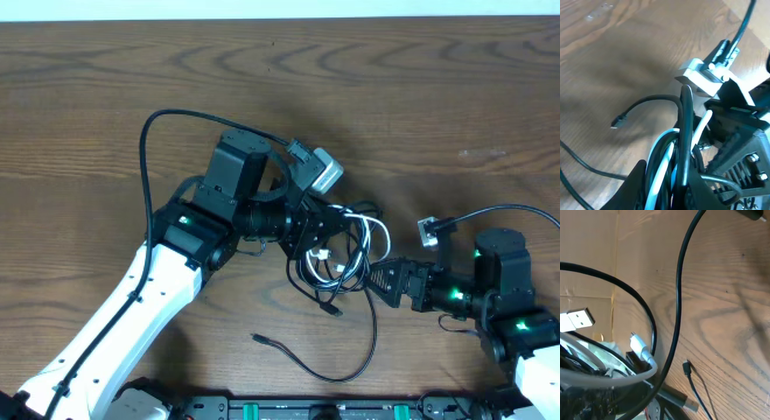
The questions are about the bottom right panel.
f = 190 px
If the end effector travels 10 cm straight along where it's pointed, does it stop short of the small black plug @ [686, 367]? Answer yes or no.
Yes.
